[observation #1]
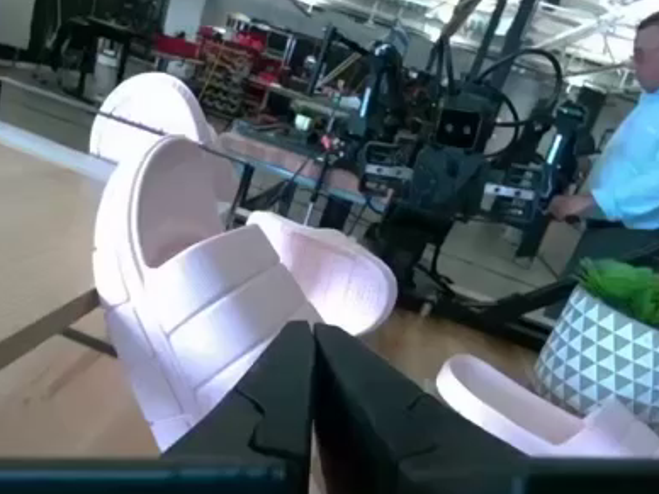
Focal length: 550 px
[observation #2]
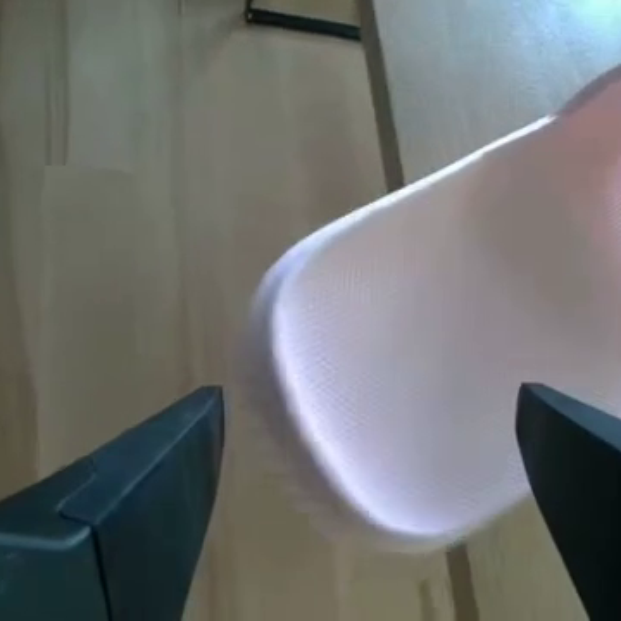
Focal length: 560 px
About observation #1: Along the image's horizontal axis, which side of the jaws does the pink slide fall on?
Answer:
Left
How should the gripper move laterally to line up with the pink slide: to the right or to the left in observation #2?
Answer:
Right
